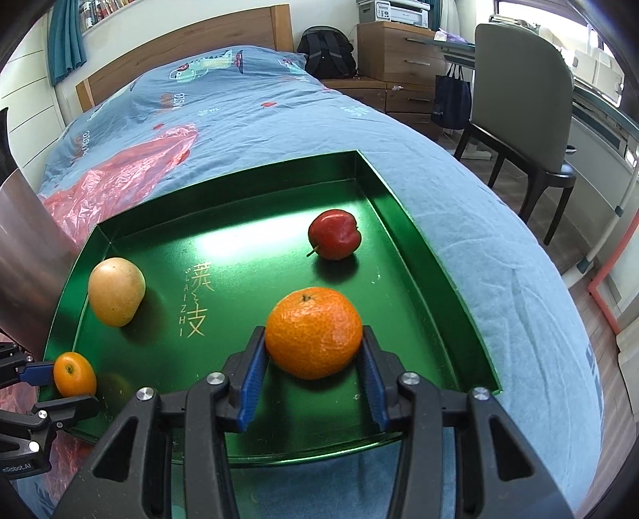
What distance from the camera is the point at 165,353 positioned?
13.2 cm

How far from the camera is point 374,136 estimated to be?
0.30 meters

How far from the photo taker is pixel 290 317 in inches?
3.97

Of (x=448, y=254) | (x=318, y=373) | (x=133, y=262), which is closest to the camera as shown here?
(x=318, y=373)

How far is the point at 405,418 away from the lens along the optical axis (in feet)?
0.20

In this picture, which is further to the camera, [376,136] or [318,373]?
[376,136]

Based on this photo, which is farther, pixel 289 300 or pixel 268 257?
pixel 268 257

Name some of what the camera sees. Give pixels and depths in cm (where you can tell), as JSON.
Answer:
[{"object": "green tray", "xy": [389, 229], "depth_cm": 17.4}, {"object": "chair", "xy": [523, 108]}, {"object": "yellow pear-like fruit", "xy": [116, 292], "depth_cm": 12.8}, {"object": "bumpy mandarin", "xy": [314, 333], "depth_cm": 9.5}, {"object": "small red apple", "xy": [334, 234], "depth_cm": 14.9}]

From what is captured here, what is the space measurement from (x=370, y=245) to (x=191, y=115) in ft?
2.32

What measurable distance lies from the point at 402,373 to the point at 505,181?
166.0cm

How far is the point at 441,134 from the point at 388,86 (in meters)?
0.57

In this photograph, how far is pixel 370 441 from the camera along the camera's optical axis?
76 millimetres

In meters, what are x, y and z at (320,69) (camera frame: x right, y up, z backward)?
(0.048, 1.171, -1.099)

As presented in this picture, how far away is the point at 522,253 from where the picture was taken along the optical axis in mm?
148

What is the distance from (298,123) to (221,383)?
1.311ft

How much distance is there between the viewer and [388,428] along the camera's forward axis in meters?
0.06

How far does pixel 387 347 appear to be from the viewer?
0.411 ft

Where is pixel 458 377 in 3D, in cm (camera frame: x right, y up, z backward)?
(7.8, -5.9, -10.5)
